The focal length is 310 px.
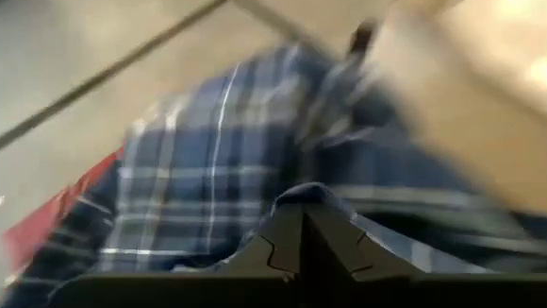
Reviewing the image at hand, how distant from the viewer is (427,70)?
23.2cm

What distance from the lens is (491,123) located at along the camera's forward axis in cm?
21.1

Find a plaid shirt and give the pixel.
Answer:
(208, 184)

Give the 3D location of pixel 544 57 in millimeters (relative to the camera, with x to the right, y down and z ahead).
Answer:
(214, -76, 237)

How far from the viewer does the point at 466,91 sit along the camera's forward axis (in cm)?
21.8

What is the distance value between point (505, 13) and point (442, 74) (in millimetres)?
102

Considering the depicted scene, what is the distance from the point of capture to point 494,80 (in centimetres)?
20.8

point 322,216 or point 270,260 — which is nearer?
point 270,260

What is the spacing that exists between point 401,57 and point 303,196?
0.191 meters

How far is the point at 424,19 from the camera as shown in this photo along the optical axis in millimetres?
248

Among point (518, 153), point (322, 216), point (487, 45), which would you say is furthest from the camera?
point (487, 45)

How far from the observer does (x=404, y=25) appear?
9.28 inches

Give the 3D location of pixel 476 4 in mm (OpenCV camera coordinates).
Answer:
(183, -135, 272)

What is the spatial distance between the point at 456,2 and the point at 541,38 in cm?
7.5

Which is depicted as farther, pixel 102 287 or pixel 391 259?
pixel 391 259

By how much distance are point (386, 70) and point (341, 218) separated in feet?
0.670

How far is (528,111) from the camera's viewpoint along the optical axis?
199 millimetres

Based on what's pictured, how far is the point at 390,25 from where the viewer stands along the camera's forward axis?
0.798 feet
